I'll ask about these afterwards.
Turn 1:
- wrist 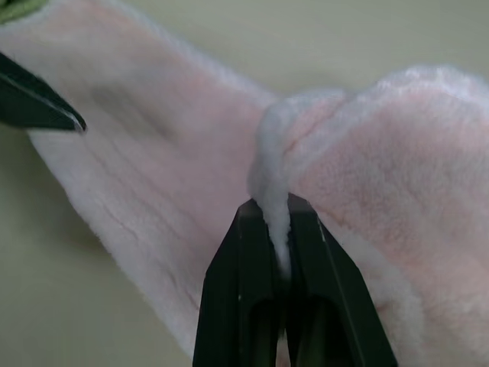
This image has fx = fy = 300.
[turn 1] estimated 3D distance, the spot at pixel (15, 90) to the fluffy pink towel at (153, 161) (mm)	63
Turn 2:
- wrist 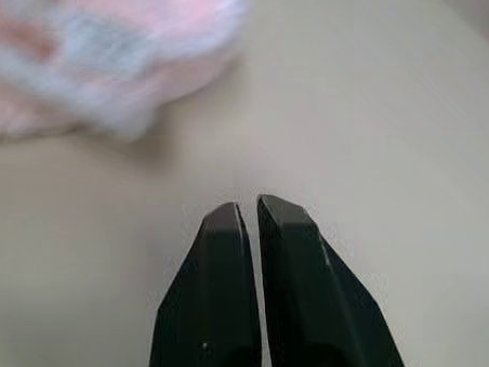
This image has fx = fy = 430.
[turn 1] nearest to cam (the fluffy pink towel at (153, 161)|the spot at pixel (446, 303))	spot at pixel (446, 303)
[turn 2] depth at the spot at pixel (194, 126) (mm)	169
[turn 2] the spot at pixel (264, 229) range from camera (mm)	86
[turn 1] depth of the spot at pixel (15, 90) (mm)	106
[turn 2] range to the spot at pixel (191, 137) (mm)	166
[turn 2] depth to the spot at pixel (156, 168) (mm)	153
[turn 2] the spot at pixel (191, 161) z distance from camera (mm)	161
